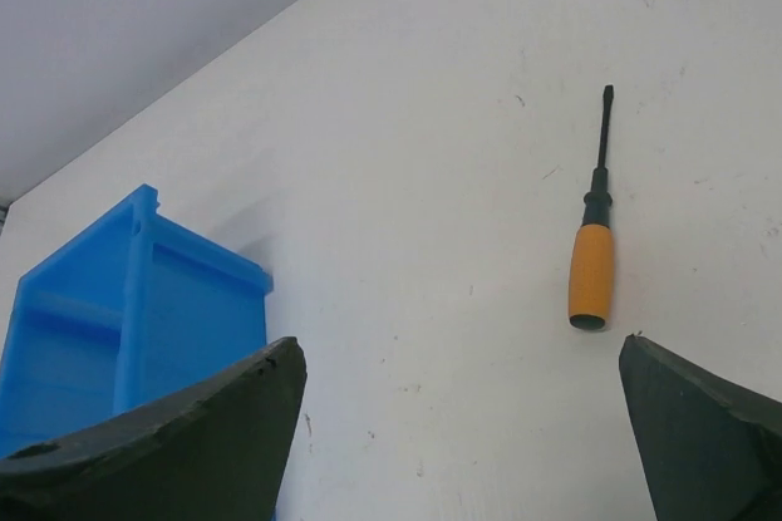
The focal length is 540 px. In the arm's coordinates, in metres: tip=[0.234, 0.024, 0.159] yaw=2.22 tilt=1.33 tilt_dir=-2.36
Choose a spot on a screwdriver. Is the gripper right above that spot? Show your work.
Screwdriver: pixel (595, 247)
Spot straight below the gripper: (611, 427)
Offset right in the image ≈ 0.007 m (measured in the arm's xy plane; from this camera angle, the point appears left of the landing spot)
Offset up in the image ≈ 0.090 m
Image right, in the arm's axes = (cos(yaw), sin(yaw)) = (cos(2.22), sin(2.22)) = (-0.605, 0.797)
Image up, in the arm's axes = (-sin(yaw), cos(yaw)) = (-0.797, -0.605)
Move = offset right · image right + offset up · image up = 0.007 · (-0.605, 0.797) + 0.090 · (-0.797, -0.605) = (-0.076, -0.049) m
Goal = tip + move = (0.234, 0.024) + (-0.076, -0.049) = (0.158, -0.025) m
Length of the move = √((-0.076)² + (-0.049)²) = 0.090 m
Lined up (within 0.02 m)? 0.090 ≥ 0.02, so no
